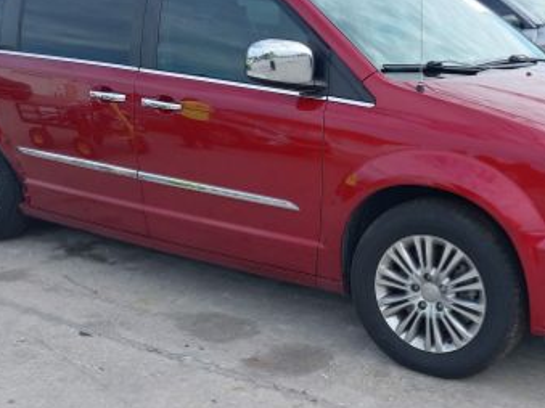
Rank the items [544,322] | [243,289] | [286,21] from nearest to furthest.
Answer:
[544,322], [286,21], [243,289]

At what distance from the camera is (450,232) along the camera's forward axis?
3.57 meters

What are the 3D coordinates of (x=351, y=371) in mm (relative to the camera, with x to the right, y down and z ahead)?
(349, 745, 3886)

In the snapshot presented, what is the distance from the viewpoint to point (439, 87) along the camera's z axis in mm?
3767

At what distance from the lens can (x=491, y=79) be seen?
3.99 meters

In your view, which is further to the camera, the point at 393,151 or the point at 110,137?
the point at 110,137

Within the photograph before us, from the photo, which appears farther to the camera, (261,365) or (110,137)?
(110,137)

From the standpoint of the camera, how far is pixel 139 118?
462 centimetres

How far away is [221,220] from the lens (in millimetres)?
4422

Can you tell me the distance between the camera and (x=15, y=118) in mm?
5376

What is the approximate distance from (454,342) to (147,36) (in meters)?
2.23

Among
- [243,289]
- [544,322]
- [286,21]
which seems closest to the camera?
[544,322]

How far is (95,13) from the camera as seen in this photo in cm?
494

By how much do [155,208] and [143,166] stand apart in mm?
227

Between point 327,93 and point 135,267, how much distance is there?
1.99 m

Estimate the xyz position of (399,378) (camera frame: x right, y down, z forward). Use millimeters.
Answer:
(553, 761, 3807)

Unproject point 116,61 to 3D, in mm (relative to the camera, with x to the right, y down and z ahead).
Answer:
(-815, -748, 4755)

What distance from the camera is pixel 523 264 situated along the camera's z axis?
11.2 ft

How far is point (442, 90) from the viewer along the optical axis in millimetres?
3732

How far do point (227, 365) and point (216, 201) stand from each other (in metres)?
0.85

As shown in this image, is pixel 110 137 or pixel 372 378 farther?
pixel 110 137

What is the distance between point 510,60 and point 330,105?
1173 millimetres

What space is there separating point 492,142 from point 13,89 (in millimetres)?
3063
